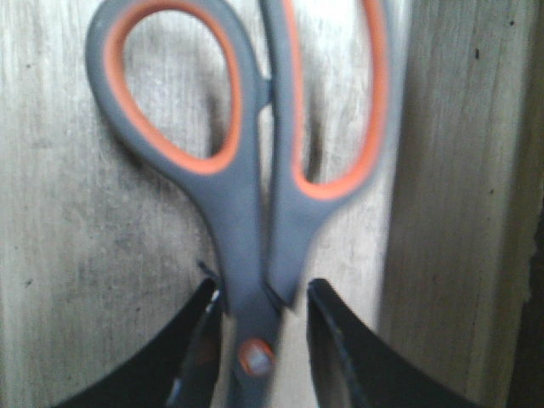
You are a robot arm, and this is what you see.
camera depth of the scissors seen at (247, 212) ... 106 millimeters
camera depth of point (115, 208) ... 136 millimeters
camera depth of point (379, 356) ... 79 millimeters
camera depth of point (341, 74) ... 165 millimeters
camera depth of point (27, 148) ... 123 millimeters
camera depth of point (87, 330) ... 136 millimeters
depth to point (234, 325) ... 112 millimeters
